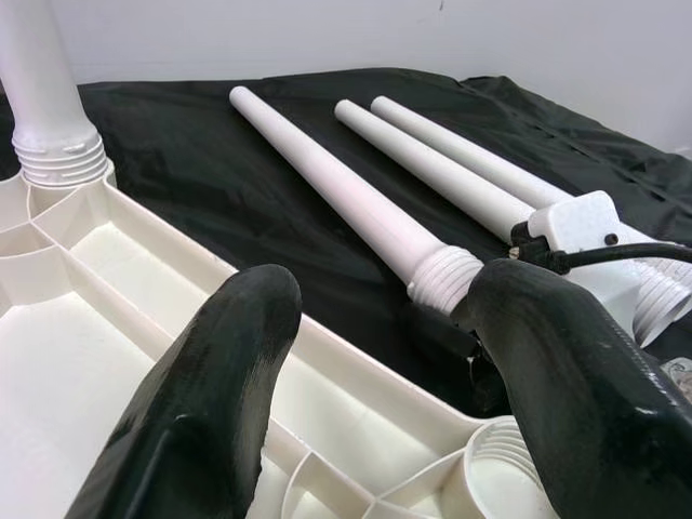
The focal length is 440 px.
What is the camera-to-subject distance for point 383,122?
0.467m

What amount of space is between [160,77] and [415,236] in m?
0.362

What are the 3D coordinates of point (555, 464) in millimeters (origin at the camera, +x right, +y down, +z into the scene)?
(32, 33, 68)

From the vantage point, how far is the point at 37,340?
0.242 m

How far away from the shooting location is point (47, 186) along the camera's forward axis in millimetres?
255

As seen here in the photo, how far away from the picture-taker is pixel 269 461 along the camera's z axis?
0.203 metres

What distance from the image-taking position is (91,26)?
418mm

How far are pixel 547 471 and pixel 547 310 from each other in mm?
26

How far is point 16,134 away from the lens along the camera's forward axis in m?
0.242

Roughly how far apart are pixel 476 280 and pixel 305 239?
24.6 centimetres

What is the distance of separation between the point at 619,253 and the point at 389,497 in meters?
0.139

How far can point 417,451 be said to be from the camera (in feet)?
0.704

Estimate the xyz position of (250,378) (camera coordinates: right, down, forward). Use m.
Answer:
(-0.015, 0.019, 0.069)

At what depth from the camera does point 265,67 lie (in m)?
0.542

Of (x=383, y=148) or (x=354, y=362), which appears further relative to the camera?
(x=383, y=148)

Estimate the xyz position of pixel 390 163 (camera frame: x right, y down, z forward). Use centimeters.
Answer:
(4.4, -9.7, 46.6)

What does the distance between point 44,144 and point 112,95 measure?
0.259 meters

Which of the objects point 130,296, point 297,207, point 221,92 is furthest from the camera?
point 221,92

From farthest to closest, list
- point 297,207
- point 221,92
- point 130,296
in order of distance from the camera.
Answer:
point 221,92
point 297,207
point 130,296

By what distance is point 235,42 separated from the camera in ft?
1.659

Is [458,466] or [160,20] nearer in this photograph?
[458,466]

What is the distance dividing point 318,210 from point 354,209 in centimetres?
6.9

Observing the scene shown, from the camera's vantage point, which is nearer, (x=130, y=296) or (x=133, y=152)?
(x=130, y=296)
